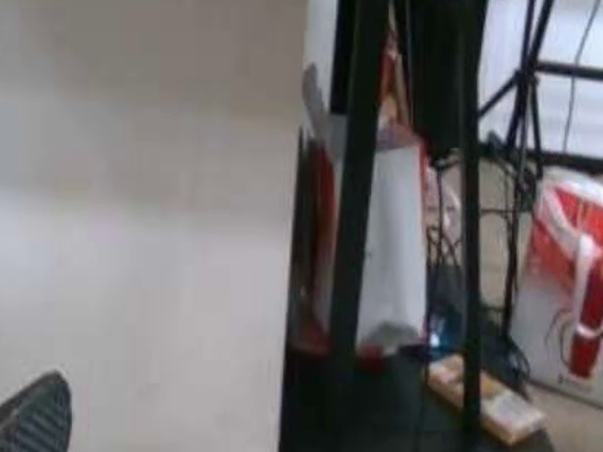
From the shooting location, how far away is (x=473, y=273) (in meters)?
0.988

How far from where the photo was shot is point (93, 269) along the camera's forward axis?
0.855 meters

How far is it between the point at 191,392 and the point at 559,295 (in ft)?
2.492

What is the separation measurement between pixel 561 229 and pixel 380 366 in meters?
0.414

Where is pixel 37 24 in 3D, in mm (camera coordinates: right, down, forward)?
(-285, -162, 790)

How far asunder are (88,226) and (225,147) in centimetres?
17.7

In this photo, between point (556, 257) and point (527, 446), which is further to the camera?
point (556, 257)

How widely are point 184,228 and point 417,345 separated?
55.4 cm

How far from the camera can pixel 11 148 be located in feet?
2.693

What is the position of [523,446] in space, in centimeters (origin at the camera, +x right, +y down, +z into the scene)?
(33.2, 24.9, 105.3)

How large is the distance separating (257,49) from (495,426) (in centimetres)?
56.7

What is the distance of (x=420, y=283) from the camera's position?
1.127m

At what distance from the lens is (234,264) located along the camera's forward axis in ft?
2.811

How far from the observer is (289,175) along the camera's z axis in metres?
0.832

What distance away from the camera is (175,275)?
0.858 metres

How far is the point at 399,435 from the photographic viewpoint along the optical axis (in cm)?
104.1

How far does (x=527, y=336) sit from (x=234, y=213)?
30.15 inches

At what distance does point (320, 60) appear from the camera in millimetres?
1310

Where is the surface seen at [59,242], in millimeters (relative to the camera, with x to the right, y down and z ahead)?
(-285, 17, 846)
